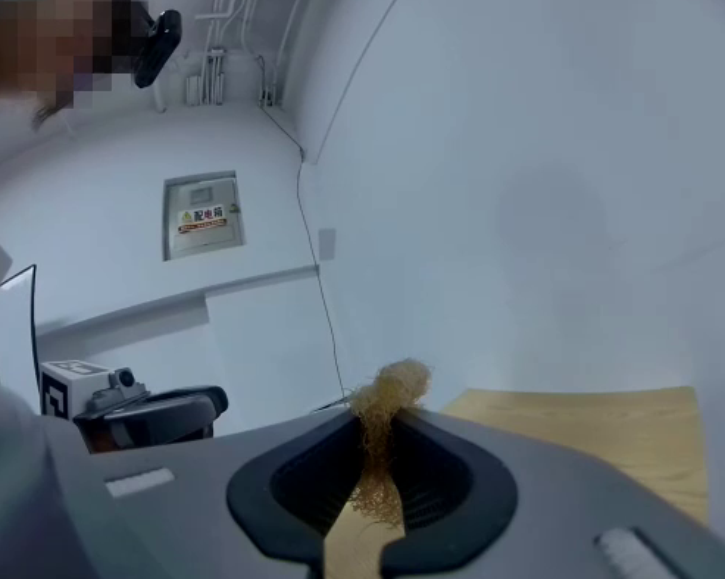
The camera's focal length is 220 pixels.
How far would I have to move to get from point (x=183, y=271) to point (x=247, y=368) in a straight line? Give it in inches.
Roughly 24.4 inches
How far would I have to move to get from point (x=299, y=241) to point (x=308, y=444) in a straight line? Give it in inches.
Roughly 51.9 inches
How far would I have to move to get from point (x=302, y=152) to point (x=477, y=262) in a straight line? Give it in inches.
Roughly 58.5 inches
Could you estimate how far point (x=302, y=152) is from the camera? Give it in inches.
Roughly 56.6 inches
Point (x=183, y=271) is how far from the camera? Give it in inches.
Roughly 39.4 inches
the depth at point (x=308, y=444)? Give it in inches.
Roughly 2.6 inches
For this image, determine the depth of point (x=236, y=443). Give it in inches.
Roughly 2.5 inches
